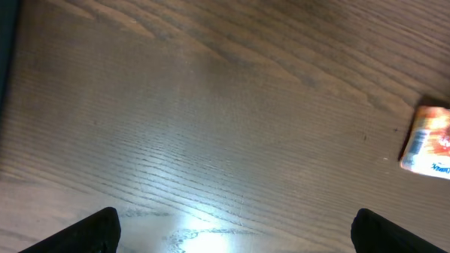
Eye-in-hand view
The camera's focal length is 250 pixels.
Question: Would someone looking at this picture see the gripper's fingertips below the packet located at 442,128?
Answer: Yes.

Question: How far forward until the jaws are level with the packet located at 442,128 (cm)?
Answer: The gripper's remaining advance to be level with the packet located at 442,128 is 16.9 centimeters.

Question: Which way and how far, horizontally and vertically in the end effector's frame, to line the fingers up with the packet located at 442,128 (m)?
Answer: To line the gripper up with the packet located at 442,128 in its own frame, it should move 0.226 meters right and 0.036 meters down.

